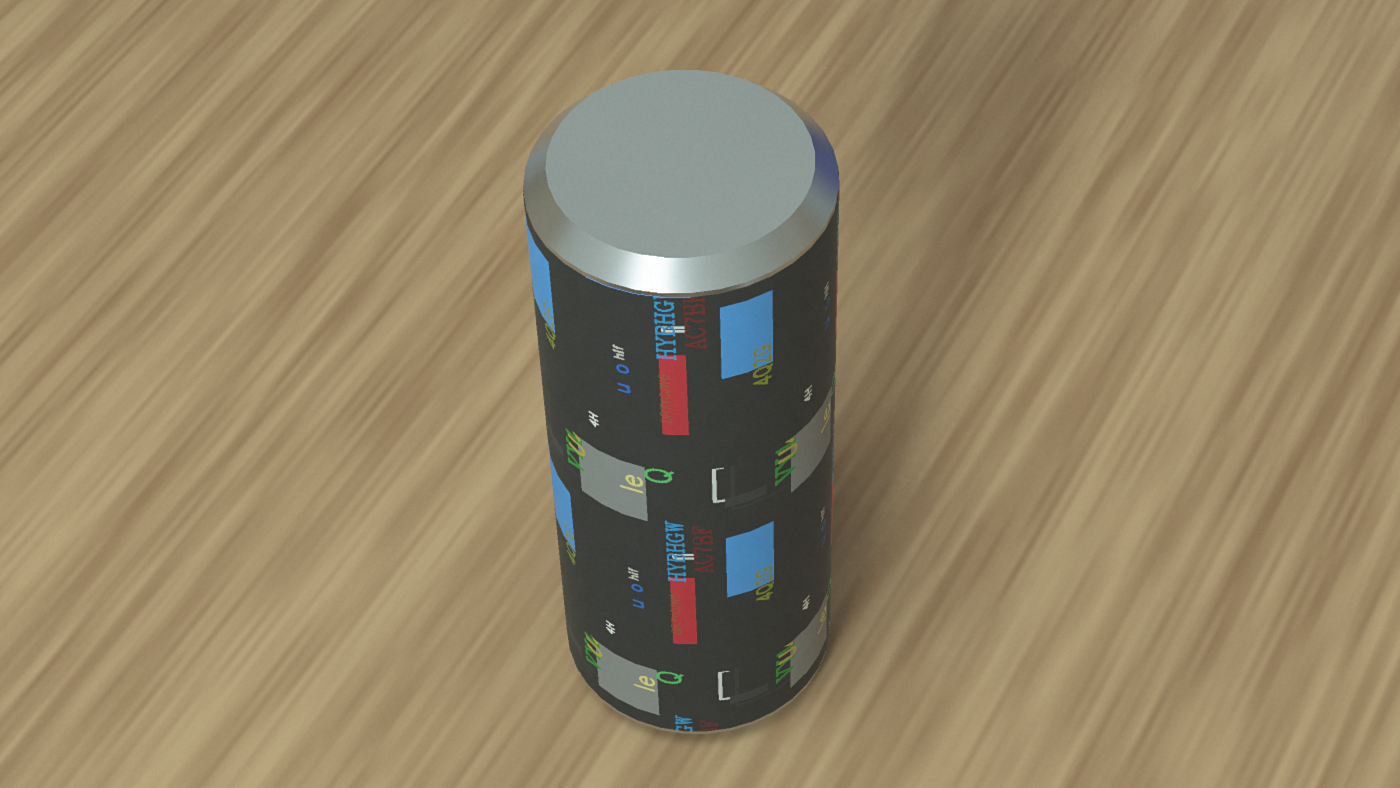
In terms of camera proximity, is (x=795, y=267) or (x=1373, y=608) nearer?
(x=795, y=267)

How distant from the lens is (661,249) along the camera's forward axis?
0.444m

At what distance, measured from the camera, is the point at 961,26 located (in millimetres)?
679

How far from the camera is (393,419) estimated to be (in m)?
0.599

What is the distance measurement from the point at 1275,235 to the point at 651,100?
0.703 ft

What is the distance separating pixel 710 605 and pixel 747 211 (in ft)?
0.294

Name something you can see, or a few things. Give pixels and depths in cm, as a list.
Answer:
- can [689, 391]: 46.1 cm

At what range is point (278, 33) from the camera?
683 mm

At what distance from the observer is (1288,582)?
564 millimetres

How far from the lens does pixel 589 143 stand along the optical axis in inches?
18.14

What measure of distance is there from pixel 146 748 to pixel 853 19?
0.259 metres

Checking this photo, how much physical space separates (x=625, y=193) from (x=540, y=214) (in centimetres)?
1.4

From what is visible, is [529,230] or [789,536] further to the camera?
[789,536]

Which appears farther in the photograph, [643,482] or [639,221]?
[643,482]

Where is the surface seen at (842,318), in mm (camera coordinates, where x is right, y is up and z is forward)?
(32, 17, 615)

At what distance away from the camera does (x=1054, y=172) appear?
644 mm

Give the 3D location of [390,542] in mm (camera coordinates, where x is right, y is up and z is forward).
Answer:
(-65, -31, 576)

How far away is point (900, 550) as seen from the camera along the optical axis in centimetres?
57.2
